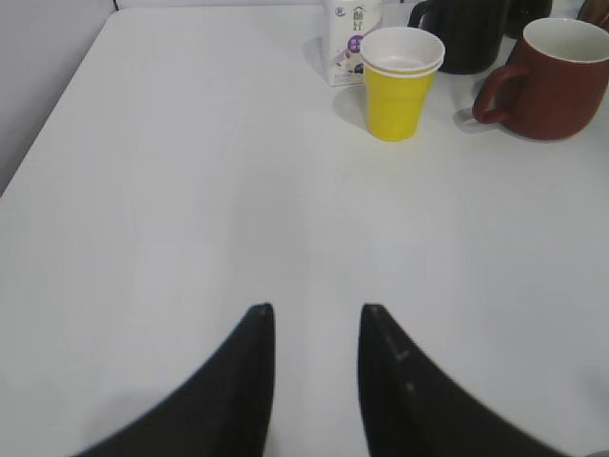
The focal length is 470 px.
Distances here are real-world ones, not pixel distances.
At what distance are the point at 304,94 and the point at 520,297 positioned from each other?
0.971ft

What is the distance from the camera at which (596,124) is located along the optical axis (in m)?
0.453

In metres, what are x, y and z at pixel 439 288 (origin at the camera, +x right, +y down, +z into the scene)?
(0.095, 0.053, 0.332)

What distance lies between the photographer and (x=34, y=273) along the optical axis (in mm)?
347

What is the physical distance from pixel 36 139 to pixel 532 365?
461mm

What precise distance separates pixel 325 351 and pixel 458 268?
0.117m

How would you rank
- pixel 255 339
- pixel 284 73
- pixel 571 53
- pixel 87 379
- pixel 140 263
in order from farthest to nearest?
1. pixel 284 73
2. pixel 571 53
3. pixel 140 263
4. pixel 87 379
5. pixel 255 339

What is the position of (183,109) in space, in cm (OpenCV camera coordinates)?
(-12.6, -10.6, 48.5)

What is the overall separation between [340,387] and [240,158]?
9.01 inches

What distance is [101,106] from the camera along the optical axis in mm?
492

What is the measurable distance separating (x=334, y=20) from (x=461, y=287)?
288 millimetres

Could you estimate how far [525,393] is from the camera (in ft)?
0.921

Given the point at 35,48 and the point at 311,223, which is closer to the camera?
the point at 311,223

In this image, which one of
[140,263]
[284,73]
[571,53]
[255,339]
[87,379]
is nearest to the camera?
[255,339]

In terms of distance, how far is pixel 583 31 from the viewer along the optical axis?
42.9cm

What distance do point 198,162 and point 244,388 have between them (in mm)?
363

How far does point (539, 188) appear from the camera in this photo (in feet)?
1.301

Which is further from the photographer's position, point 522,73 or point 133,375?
point 522,73

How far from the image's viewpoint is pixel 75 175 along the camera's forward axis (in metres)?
0.419

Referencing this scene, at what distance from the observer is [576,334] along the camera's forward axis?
0.305m

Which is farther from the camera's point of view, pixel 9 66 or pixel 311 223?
pixel 9 66

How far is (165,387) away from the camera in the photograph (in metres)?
0.287

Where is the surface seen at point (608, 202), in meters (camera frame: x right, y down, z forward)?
(0.247, -0.008, 0.384)
